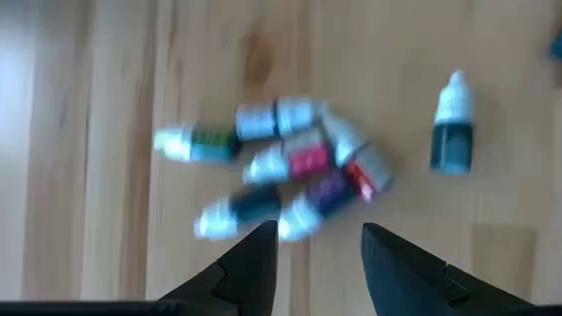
[request] Are my finger tips less than 4 centimetres off from the small dark food coloring bottle near x=452, y=135?
[reply] No.
[request] Should you shift left or right to be lined up with the white cap near x=455, y=111?
[reply] Right.
[request] Quick one: in the hand's frame, is the white cap near x=455, y=111 up or down from the tool line, and how far? A rough figure will do. Don't use digits.
[reply] Three centimetres up.
[request] How far is the white cap near x=455, y=111 from me, looking through this camera? A rough figure will do. Don't use digits.
[reply] Sixteen centimetres.
